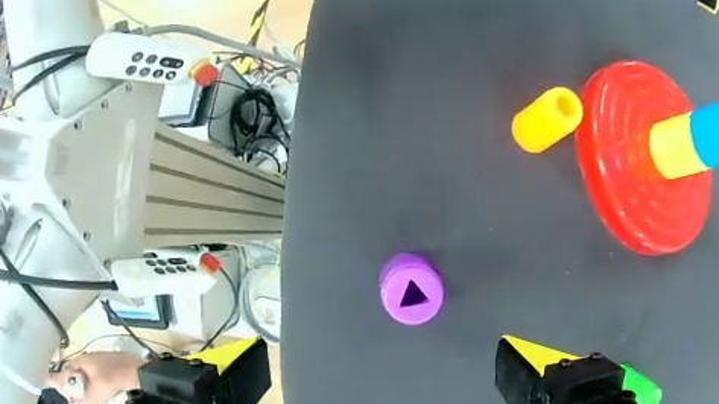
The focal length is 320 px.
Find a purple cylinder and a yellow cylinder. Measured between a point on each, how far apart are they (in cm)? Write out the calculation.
Purple cylinder: at (411, 286), depth ≈ 15.9 cm
Yellow cylinder: at (554, 114), depth ≈ 16.0 cm
Gap across the image ≈ 12.6 cm
Depth gap = 16.0 - 15.9 = 0.1 cm
Distance = sqrt(gap across the image^2 + depth gap^2) = sqrt(12.6^2 + 0.1^2) = 12.6 cm
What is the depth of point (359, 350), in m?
0.213
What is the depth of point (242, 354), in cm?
8.7
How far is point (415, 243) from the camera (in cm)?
21.2
